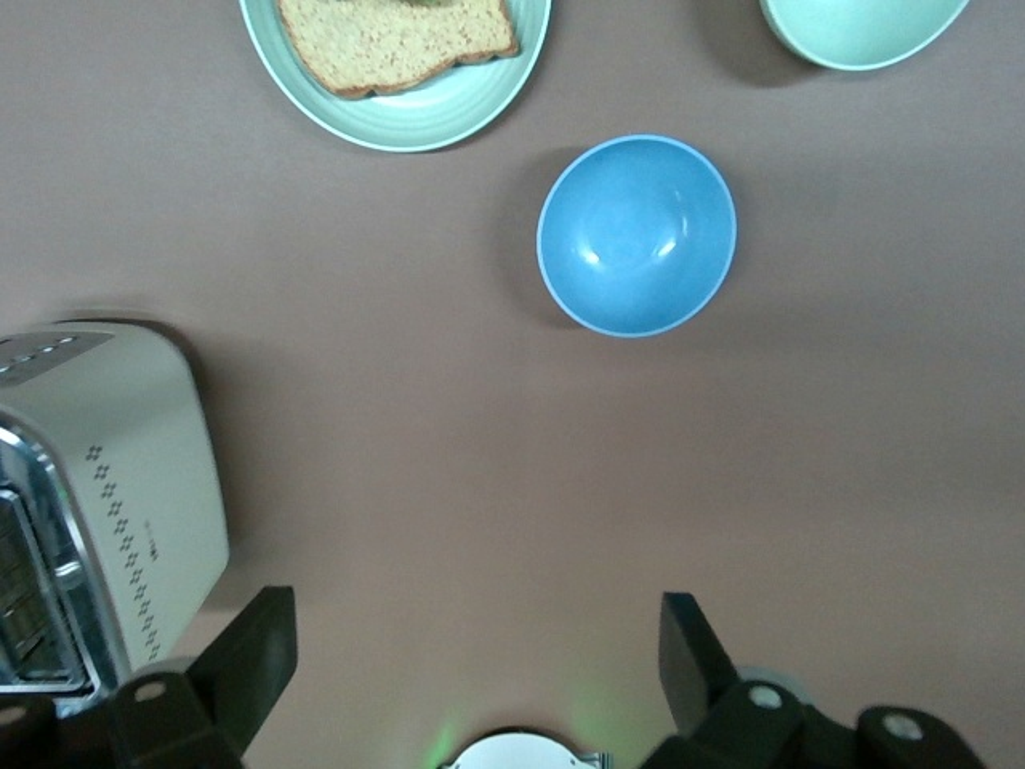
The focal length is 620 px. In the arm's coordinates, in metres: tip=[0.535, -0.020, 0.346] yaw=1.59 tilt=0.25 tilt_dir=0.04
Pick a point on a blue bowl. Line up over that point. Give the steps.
Blue bowl: at (638, 217)
Where the gripper would land: (501, 320)
Gap right in the image ≈ 0.104 m
Gap up in the image ≈ 0.079 m
Image right, in the arm's axes = (cos(yaw), sin(yaw)) = (cos(1.59), sin(1.59)) = (-0.019, 1.000)
Image up, in the arm's axes = (-sin(yaw), cos(yaw)) = (-1.000, -0.019)
Move = gap right × image right + gap up × image up = 0.104 × (-0.019, 1.000) + 0.079 × (-1.000, -0.019) = (-0.081, 0.102) m
Target = tip + move = (0.535, -0.020) + (-0.081, 0.102) = (0.454, 0.082) m
Distance to move = √((-0.081)² + 0.102²) = 0.130 m
Lined up already (within 0.02 m)? 0.130 ≥ 0.02, so no
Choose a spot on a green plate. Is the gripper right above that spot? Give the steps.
Green plate: at (457, 103)
Where the gripper would land: (501, 320)
Gap right in the image ≈ -0.026 m
Gap up in the image ≈ 0.159 m
Image right, in the arm's axes = (cos(yaw), sin(yaw)) = (cos(1.59), sin(1.59)) = (-0.019, 1.000)
Image up, in the arm's axes = (-sin(yaw), cos(yaw)) = (-1.000, -0.019)
Move = gap right × image right + gap up × image up = -0.026 × (-0.019, 1.000) + 0.159 × (-1.000, -0.019) = (-0.159, -0.029) m
Target = tip + move = (0.535, -0.020) + (-0.159, -0.029) = (0.376, -0.049) m
Distance to move = √((-0.159)² + (-0.029)²) = 0.162 m
Lined up (within 0.02 m)? 0.162 ≥ 0.02, so no
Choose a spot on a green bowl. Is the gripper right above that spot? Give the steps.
Green bowl: at (838, 32)
Where the gripper would land: (501, 320)
Gap right in the image ≈ 0.229 m
Gap up in the image ≈ 0.197 m
Image right, in the arm's axes = (cos(yaw), sin(yaw)) = (cos(1.59), sin(1.59)) = (-0.019, 1.000)
Image up, in the arm's axes = (-sin(yaw), cos(yaw)) = (-1.000, -0.019)
Move = gap right × image right + gap up × image up = 0.229 × (-0.019, 1.000) + 0.197 × (-1.000, -0.019) = (-0.201, 0.225) m
Target = tip + move = (0.535, -0.020) + (-0.201, 0.225) = (0.334, 0.205) m
Distance to move = √((-0.201)² + 0.225²) = 0.302 m
Lined up (within 0.02 m)? 0.302 ≥ 0.02, so no
